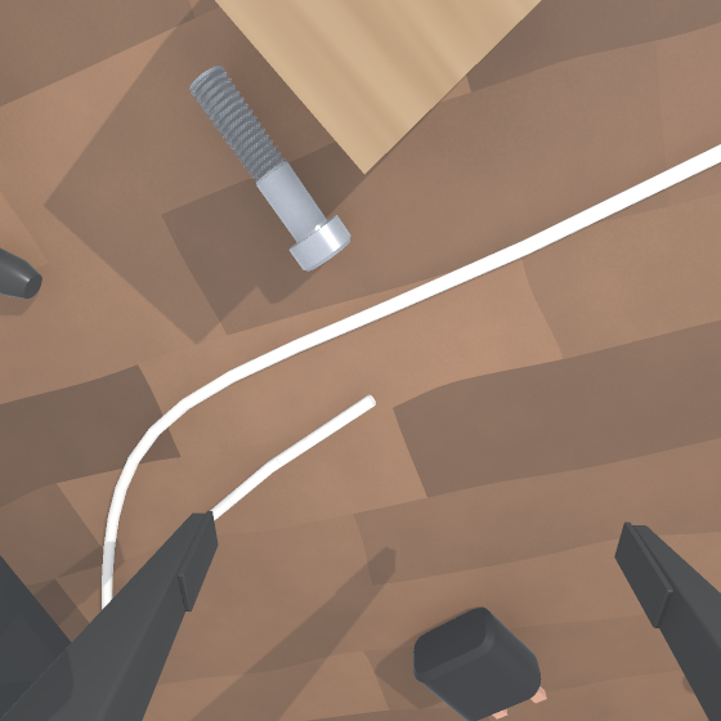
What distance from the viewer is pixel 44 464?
211mm

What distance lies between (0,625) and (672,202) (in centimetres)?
70.6

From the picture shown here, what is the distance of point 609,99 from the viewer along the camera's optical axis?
140mm

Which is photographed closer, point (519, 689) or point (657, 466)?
point (657, 466)

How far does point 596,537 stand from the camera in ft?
0.677

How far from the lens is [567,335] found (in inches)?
6.70

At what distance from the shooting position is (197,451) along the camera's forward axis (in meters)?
0.203

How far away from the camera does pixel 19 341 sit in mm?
187

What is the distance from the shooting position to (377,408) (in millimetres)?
188

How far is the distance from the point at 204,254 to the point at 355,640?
200 millimetres

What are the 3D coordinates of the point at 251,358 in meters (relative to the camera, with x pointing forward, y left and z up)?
(0.183, 0.041, 0.001)

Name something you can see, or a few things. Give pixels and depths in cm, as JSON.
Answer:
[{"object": "plug", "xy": [477, 666], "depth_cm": 21.0}, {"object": "bolt", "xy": [269, 170], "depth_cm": 14.1}]

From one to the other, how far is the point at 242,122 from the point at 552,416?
0.145m

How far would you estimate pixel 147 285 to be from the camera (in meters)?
0.174

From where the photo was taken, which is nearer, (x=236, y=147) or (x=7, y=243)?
(x=236, y=147)

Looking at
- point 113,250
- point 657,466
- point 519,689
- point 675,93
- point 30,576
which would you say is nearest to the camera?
point 675,93

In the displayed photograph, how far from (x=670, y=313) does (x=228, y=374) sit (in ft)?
0.512

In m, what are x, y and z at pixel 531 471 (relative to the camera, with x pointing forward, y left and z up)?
(0.195, -0.068, -0.045)
